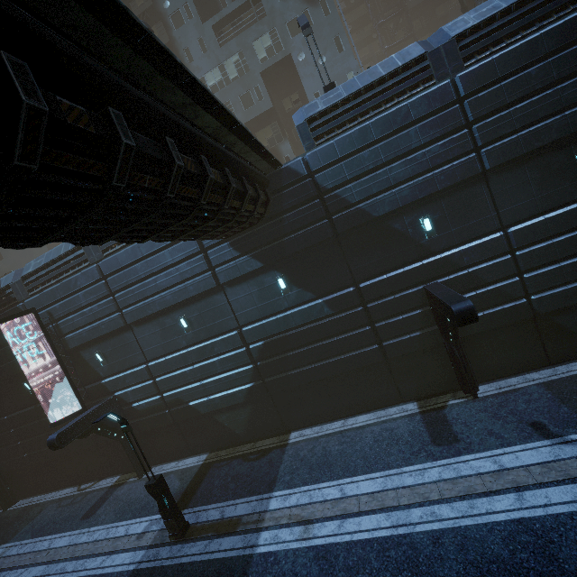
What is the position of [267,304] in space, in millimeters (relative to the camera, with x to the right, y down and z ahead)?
(-1018, 758, 13867)

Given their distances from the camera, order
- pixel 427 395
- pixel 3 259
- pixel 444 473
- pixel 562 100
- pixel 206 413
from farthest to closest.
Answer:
pixel 3 259 > pixel 206 413 > pixel 427 395 > pixel 562 100 > pixel 444 473

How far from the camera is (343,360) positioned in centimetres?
1336

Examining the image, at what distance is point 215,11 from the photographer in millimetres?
26328

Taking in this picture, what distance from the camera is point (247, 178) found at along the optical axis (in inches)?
404

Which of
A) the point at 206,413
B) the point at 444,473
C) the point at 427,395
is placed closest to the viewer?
the point at 444,473

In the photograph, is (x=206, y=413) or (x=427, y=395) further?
(x=206, y=413)

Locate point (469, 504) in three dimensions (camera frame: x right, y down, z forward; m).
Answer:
(5.01, 5.98, 8.00)

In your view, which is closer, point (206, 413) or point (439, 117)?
point (439, 117)

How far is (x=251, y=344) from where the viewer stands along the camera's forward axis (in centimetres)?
1432

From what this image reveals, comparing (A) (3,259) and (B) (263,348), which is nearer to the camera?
(B) (263,348)

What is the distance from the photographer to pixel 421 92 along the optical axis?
11.2 metres

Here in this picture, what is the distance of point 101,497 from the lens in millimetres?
16266

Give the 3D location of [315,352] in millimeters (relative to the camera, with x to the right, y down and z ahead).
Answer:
(1252, 3036, 13586)

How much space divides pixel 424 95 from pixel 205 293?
40.9ft

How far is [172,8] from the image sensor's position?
84.1 ft

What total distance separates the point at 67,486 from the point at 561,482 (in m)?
26.1

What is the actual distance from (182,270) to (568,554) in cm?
1533

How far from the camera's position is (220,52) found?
25469 mm

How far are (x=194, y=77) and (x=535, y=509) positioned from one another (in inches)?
495

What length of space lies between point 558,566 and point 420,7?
60.2 meters

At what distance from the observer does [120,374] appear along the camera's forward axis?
643 inches

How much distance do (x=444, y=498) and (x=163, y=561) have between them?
993 centimetres
